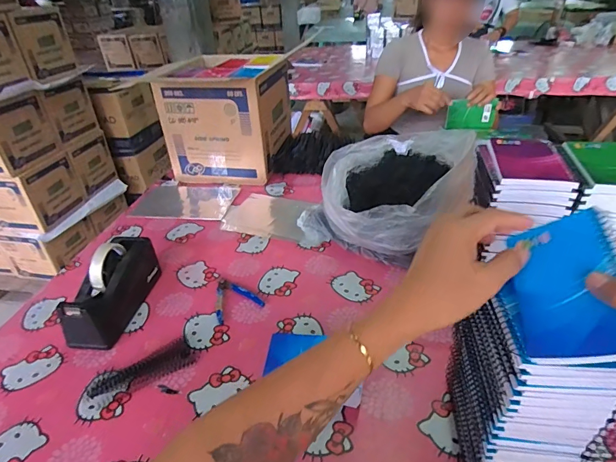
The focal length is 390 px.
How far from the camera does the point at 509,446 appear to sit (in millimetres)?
366

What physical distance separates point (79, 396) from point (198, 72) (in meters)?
0.875

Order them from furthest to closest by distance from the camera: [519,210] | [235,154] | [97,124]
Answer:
[97,124]
[235,154]
[519,210]

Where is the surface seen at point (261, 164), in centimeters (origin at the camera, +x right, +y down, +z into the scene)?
(-13.1, -18.7, 109.1)

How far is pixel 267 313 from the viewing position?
2.266 ft

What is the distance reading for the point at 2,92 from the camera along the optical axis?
176.7 cm

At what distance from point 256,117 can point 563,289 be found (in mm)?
844

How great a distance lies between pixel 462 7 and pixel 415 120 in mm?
550

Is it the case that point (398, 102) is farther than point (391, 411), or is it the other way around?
point (398, 102)

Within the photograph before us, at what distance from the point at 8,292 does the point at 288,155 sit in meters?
1.958

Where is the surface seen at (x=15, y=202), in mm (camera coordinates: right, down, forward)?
(-1449, -140, 1916)

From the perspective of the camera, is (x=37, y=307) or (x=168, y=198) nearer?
(x=37, y=307)

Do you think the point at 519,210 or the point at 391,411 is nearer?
the point at 519,210

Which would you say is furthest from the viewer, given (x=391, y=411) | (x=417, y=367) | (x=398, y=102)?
(x=398, y=102)

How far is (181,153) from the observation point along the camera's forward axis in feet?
3.732

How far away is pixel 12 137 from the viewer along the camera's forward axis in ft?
5.861

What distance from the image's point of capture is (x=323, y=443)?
19.35 inches

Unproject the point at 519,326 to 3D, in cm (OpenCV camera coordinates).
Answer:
(18.4, 8.4, 33.7)

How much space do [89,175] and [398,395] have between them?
7.402 ft

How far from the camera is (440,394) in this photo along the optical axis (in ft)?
1.765

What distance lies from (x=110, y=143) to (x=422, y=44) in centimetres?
196.7

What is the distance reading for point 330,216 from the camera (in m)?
0.816

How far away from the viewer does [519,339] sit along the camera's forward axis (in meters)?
0.328
